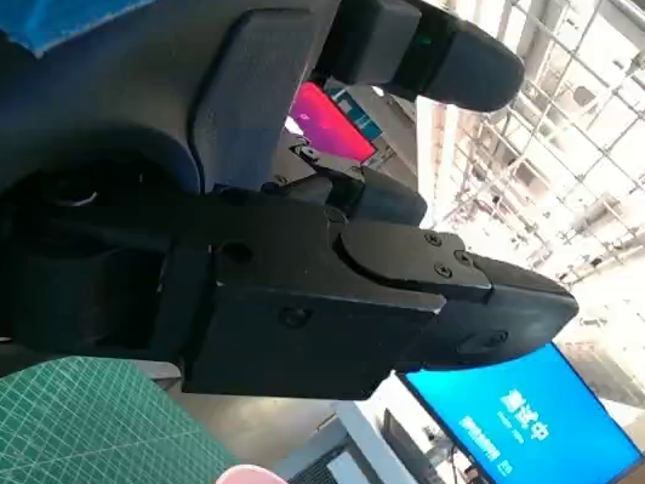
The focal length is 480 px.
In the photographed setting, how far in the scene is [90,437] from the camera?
0.335 metres

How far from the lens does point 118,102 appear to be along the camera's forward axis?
0.056m

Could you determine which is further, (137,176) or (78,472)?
(78,472)

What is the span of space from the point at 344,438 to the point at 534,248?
4.243 metres

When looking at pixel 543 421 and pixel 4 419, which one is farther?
pixel 543 421

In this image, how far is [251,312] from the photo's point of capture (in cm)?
6.2

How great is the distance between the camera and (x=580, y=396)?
1182mm

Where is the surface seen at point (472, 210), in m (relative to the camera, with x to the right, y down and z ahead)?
(1.473, -0.309, 4.683)

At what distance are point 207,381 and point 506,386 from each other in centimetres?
124.7

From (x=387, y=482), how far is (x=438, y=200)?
391.2 cm

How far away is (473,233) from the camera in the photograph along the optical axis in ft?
15.428

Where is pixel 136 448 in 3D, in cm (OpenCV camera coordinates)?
(-14.8, 16.4, 37.3)

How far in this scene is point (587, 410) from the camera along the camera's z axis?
118.0 cm

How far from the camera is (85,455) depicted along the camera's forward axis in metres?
0.318

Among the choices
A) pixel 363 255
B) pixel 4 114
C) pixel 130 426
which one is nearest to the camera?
pixel 4 114

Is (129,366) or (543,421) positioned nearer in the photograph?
(129,366)

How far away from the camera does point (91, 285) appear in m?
0.057

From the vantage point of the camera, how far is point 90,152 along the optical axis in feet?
0.190

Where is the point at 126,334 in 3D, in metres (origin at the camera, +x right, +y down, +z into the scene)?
(-0.027, 0.013, 0.066)

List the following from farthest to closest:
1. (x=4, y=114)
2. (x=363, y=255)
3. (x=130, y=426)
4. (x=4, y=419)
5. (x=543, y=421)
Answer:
(x=543, y=421) → (x=130, y=426) → (x=4, y=419) → (x=363, y=255) → (x=4, y=114)

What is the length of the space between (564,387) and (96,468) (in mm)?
1170

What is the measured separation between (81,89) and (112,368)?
16.67 inches

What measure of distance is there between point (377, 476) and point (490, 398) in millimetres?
345
